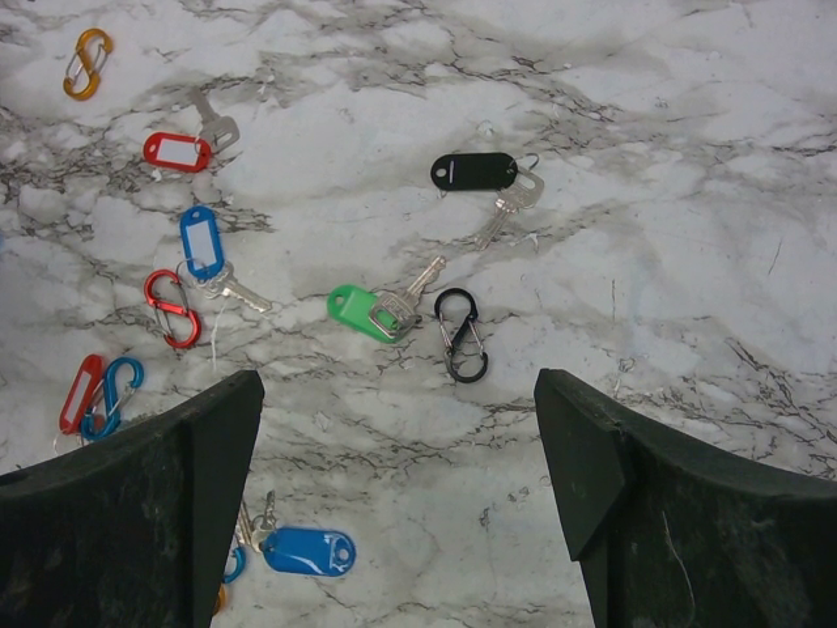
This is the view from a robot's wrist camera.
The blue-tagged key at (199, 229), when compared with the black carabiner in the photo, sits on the left.
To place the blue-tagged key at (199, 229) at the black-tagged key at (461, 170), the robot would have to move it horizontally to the right in the image.
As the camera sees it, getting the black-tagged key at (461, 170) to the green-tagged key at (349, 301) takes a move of 6 cm to the left, 7 cm down and 0 cm back.
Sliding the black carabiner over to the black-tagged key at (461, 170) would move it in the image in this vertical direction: up.
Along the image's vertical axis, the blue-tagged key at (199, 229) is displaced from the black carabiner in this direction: up.
